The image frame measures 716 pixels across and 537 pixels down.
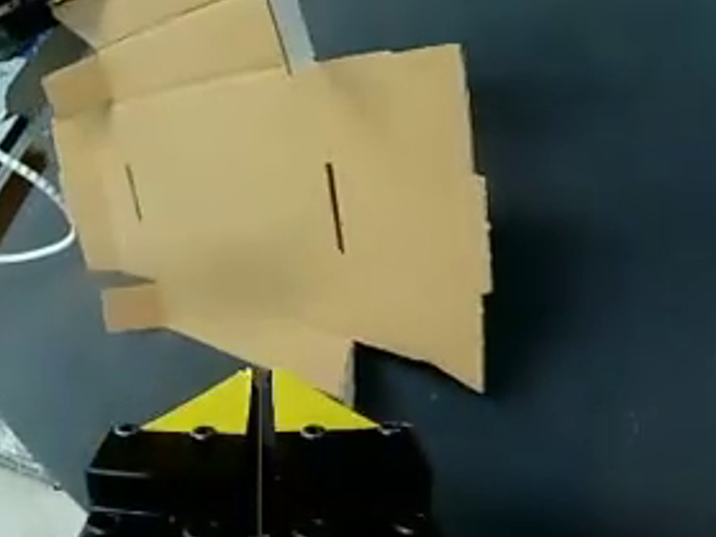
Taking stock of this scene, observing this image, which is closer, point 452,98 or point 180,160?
point 452,98

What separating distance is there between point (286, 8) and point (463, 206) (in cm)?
11.5

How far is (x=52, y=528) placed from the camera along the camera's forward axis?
1409 millimetres

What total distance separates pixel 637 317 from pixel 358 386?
5.87 inches

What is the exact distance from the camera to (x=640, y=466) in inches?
7.75

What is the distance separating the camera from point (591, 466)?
20.9cm

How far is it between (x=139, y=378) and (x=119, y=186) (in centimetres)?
14.9

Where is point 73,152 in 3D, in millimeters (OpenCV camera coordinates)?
(-217, -85, 366)

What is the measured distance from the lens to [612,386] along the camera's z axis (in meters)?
0.22

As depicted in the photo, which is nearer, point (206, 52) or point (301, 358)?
point (206, 52)

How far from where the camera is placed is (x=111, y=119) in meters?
0.33

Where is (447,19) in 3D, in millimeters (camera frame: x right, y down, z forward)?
(81, -202, 412)

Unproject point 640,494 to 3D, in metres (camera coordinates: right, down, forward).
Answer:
(0.120, 0.097, 0.191)

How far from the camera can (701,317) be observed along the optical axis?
0.21 m

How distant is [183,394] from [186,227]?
0.394 ft

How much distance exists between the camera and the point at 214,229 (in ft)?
0.99

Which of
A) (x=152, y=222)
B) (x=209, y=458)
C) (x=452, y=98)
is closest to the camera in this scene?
(x=209, y=458)

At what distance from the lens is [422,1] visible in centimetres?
44.5

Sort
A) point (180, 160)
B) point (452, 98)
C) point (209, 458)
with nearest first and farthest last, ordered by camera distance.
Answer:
1. point (209, 458)
2. point (452, 98)
3. point (180, 160)

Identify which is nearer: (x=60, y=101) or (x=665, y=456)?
(x=665, y=456)

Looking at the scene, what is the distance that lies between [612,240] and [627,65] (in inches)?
4.84

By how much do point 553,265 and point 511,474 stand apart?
0.343ft

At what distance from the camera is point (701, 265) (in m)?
0.22
